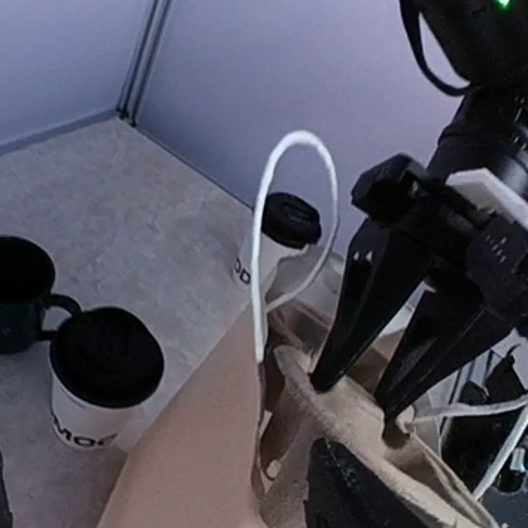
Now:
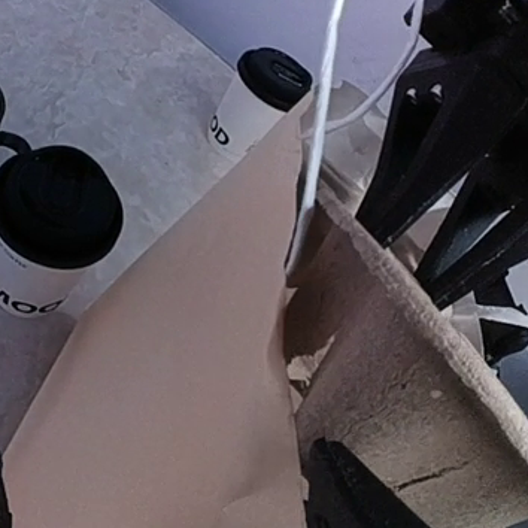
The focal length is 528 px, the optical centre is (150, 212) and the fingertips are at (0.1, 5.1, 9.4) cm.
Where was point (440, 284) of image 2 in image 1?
[392, 397]
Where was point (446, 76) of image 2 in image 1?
[375, 245]
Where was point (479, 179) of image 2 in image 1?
[425, 312]
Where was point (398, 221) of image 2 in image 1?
[347, 358]
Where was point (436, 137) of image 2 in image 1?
[368, 291]
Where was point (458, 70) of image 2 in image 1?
[381, 241]
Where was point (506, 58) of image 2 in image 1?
[413, 230]
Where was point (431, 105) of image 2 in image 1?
[367, 266]
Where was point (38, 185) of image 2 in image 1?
[91, 341]
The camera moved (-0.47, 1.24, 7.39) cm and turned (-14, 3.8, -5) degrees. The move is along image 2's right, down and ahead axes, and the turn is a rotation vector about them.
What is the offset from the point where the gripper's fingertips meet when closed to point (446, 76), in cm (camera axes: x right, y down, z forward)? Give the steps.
In image 1: (375, 245)
Lens distortion: too large to triangulate
Estimated depth ≈ 14.6 cm
Right of the camera ≈ 9.4 cm
Down from the camera ≈ -4.3 cm
From the fingertips = (right, down, depth) - fingertips = (9.4, -4.3, 14.6) - (0.1, 5.1, 9.4) = (9.3, -9.4, 5.2) cm
Would the fingertips close on that exact spot? no
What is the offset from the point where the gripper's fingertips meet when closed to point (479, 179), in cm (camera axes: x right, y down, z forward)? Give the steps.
In image 1: (425, 312)
Lens distortion: too large to triangulate
Estimated depth ≈ 16.1 cm
Right of the camera ≈ 11.6 cm
Down from the camera ≈ -1.2 cm
From the fingertips = (right, down, depth) - fingertips = (11.6, -1.2, 16.1) - (0.1, 5.1, 9.4) = (11.5, -6.3, 6.7) cm
Would the fingertips close on that exact spot? no
